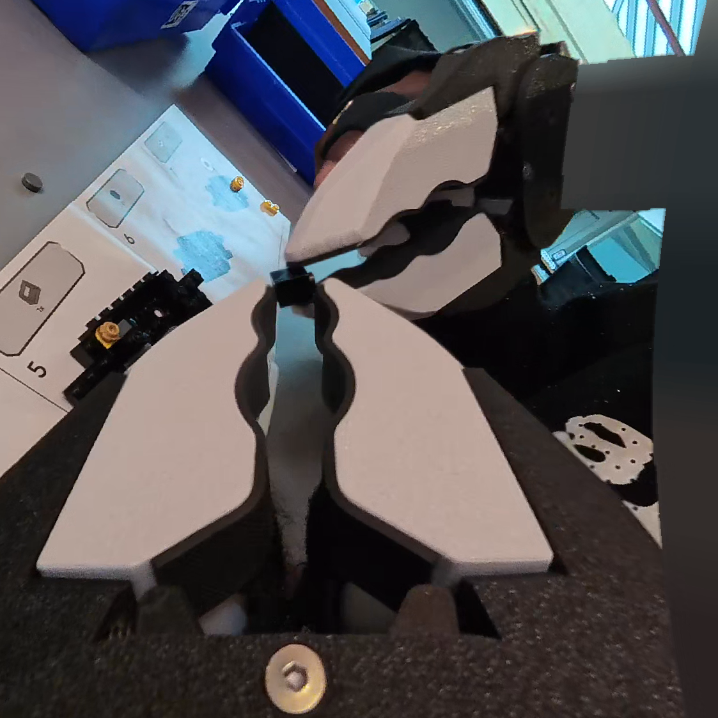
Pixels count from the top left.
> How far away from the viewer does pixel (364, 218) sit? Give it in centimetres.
Roughly 14.2 centimetres.
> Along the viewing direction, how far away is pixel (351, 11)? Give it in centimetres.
Pixel (351, 11) sits about 255.1 centimetres away.
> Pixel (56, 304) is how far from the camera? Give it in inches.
Approximately 7.1 inches.
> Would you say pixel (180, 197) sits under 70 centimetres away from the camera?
yes
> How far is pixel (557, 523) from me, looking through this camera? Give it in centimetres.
Close to 7.3 centimetres.
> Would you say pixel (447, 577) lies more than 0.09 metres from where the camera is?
no
